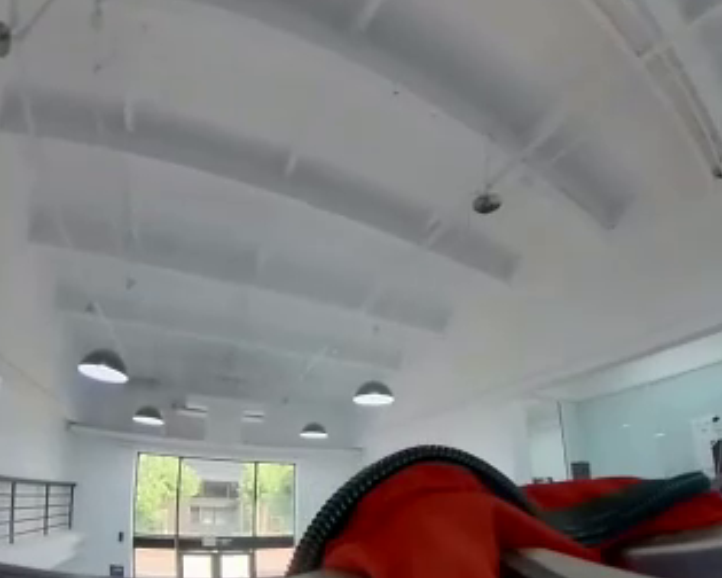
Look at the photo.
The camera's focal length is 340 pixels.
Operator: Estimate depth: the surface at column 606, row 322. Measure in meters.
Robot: Its depth is about 2.870 m.
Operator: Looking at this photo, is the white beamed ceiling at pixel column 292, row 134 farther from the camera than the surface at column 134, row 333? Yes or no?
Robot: no
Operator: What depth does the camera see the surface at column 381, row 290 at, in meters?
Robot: Depth: 4.656 m.
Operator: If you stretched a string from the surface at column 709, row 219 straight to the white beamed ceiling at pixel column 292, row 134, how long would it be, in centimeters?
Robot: The distance is about 367.9 cm.
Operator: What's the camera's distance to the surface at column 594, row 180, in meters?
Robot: Close to 2.796 m.
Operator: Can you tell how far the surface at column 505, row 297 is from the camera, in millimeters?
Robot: Roughly 4263 mm.
